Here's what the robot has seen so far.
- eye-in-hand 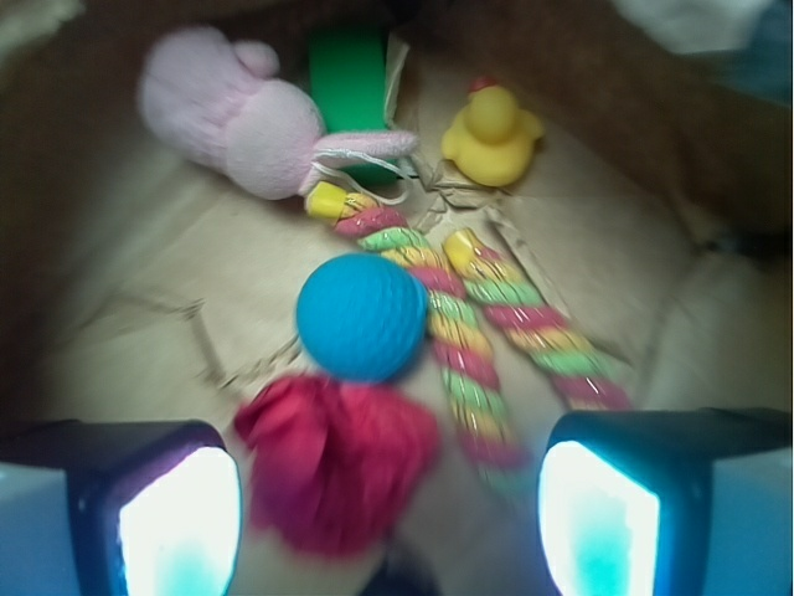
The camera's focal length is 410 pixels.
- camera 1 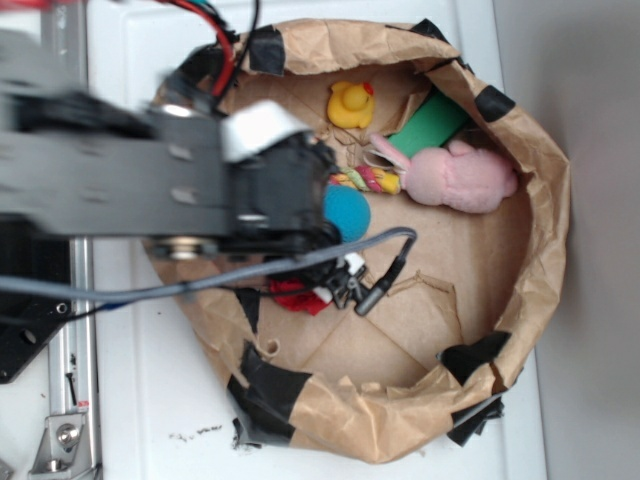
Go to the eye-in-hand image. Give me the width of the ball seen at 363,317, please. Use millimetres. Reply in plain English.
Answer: Measured across, the ball seen at 363,317 comes to 41 mm.
